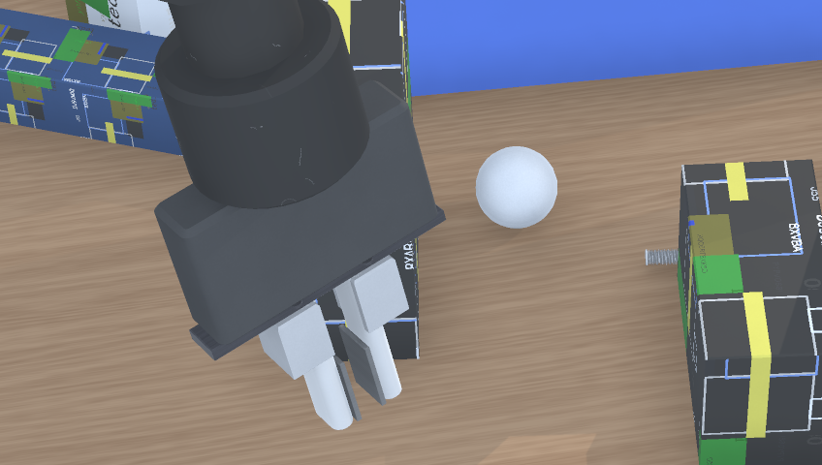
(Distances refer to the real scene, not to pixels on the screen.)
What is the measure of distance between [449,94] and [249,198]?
15.57 inches

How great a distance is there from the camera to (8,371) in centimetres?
126.5

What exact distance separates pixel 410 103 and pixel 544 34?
12.7 cm

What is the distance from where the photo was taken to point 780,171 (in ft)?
4.022

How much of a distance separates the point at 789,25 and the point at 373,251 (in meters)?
0.388

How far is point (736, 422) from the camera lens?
1181 millimetres

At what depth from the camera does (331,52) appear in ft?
3.227

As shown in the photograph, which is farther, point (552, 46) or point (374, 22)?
point (552, 46)

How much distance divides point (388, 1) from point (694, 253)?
17.6 cm

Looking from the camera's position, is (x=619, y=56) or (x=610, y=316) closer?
(x=610, y=316)

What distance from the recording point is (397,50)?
1165 mm

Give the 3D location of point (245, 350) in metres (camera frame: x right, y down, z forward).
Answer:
(-0.078, 0.055, 1.267)

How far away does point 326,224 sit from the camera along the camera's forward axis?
104.2cm

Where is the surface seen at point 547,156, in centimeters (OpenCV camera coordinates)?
(6.8, -3.8, 134.9)

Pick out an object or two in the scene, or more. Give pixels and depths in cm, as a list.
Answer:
- ball (516, 187): 128.6 cm

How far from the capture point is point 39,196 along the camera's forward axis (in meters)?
1.345

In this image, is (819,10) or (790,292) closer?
(790,292)

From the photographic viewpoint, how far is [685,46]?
54.11 inches
